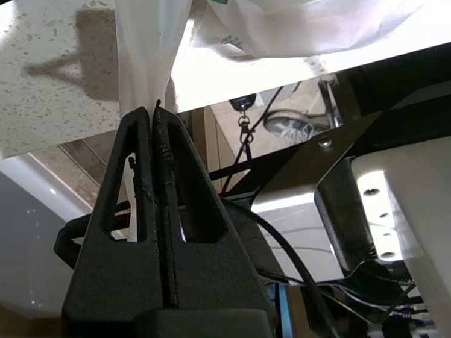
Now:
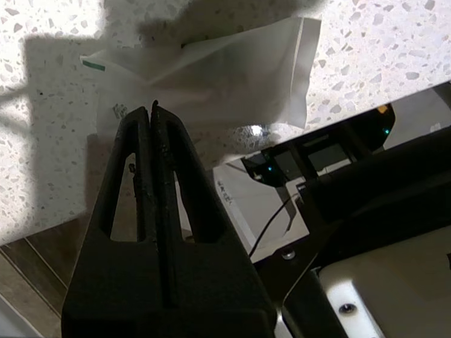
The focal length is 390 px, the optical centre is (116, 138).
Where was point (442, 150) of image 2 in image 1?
out of view
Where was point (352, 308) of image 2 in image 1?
[376, 191]
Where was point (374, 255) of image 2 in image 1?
[409, 149]
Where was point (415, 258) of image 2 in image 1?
[448, 156]
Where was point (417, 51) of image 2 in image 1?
out of view
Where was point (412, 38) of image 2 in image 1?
out of view
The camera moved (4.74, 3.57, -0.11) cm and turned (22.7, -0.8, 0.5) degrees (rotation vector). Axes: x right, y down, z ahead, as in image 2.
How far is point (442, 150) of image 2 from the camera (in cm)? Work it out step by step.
In image 1: out of view, so can't triangulate
Depth ≈ 31.3 cm
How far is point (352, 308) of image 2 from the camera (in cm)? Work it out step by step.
In image 1: (376, 191)
Lens distortion: small
Corrected for the turn = (376, 191) rotated by (-22.7, 0.8, -0.5) degrees = (425, 366)
Disparity in x = 425 - 352 = 73 px
Pixels from centre = 425 - 116 = 309 px
Depth = (focal length · move right - pixels from centre · move ahead) / disparity = (390 · 4.74 - 309 · (-0.11)) / 73 = (1848.6 - (-33.99)) / 73 = 1882.59 / 73 = 25.8 cm
